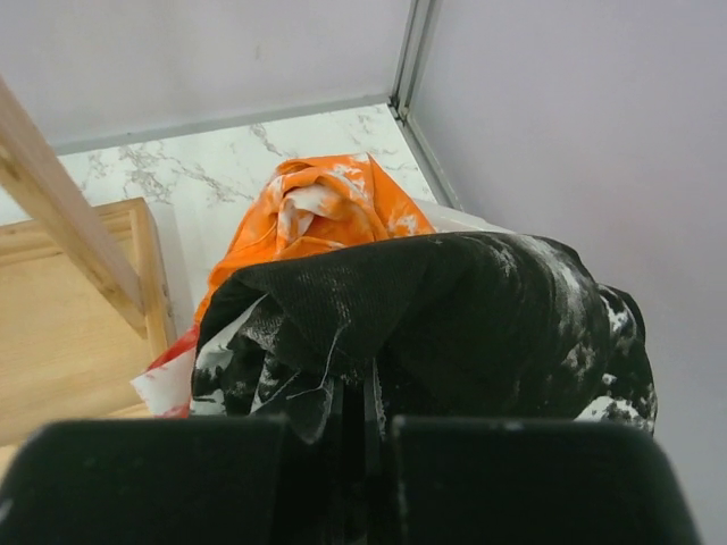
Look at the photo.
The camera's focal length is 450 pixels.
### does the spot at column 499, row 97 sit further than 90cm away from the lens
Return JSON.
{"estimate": false}

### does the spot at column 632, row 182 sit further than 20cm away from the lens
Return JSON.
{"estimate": true}

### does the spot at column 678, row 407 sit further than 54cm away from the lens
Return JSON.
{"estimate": false}

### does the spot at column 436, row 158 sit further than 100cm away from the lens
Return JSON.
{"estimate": false}

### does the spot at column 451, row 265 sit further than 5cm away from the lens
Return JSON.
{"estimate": true}

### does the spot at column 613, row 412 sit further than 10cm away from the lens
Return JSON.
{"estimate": true}

